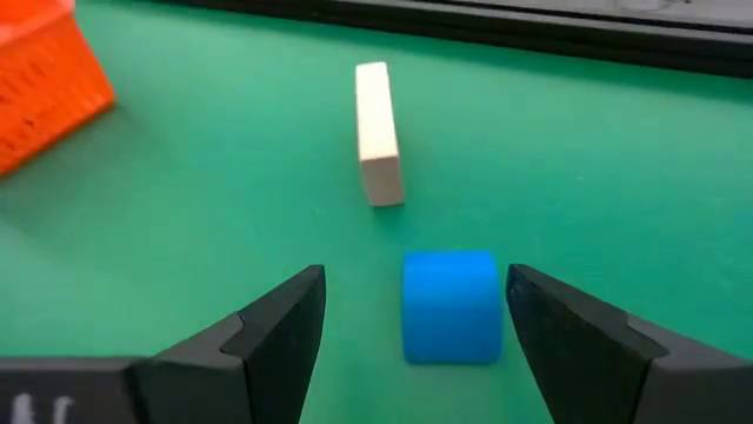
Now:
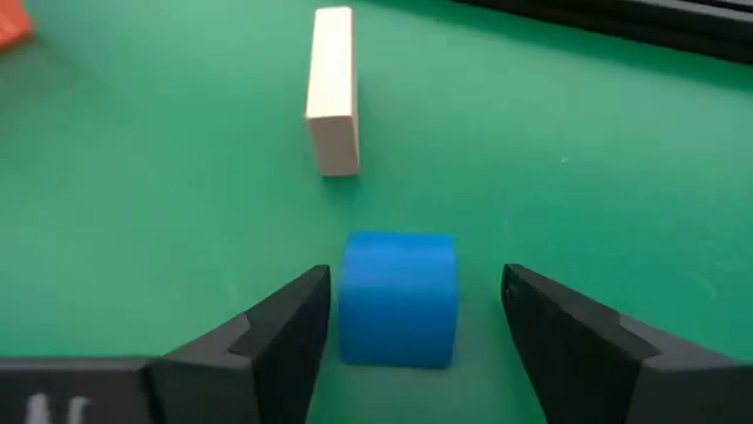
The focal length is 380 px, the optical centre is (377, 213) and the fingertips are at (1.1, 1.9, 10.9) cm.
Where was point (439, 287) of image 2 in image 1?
[481, 295]
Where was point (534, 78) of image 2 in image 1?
[551, 106]
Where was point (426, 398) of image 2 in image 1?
[478, 391]
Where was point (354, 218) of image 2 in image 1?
[405, 240]
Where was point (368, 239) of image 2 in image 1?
[419, 257]
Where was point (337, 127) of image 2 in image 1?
[384, 166]
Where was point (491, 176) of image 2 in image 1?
[519, 197]
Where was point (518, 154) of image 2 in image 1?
[541, 176]
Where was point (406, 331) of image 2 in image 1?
[460, 332]
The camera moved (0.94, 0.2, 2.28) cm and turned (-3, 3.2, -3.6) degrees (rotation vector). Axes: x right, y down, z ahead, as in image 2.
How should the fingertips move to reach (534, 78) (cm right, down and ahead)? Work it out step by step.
In image 1: (551, 106)
Lens distortion: small, but there's too little parallax to triangulate reliably
Estimated depth ≈ 16.5 cm
Right of the camera = (x - centre x) · depth / focal length = (534 - 377) · 16.5 / 380 = 6.8 cm
Down from the camera = (y - centre y) · depth / focal length = (78 - 213) · 16.5 / 380 = -5.9 cm
From the fingertips = (right, down, depth) - fingertips = (6.8, -5.9, 16.5) - (1.1, 1.9, 10.9) = (5.7, -7.8, 5.6) cm
Would closing now pinch that exact spot? no
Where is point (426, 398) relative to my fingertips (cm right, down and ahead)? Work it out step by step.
In image 1: (478, 391)
Lens distortion: small
Corrected for the turn = (478, 391) rotated by (3, -3.2, 3.6) degrees = (443, 370)
Shift in y = 370 - 398 = -28 px
Pixels from centre = 370 - 213 = 157 px
Depth = (focal length · move down - pixels from centre · move ahead) / shift = (380 · 0.2 - 157 · 2.28) / (-28) = (76 - 357.96) / (-28) = -281.96 / (-28) = 10.1 cm
Right of the camera = (x - centre x) · depth / focal length = (426 - 377) · 10.1 / 380 = 1.3 cm
Down from the camera = (y - centre y) · depth / focal length = (398 - 213) · 10.1 / 380 = 4.9 cm
From the fingertips = (right, down, depth) - fingertips = (1.3, 4.9, 10.1) - (1.1, 1.9, 10.9) = (0.2, 3.0, -0.8) cm
Would closing now pinch that exact spot? no
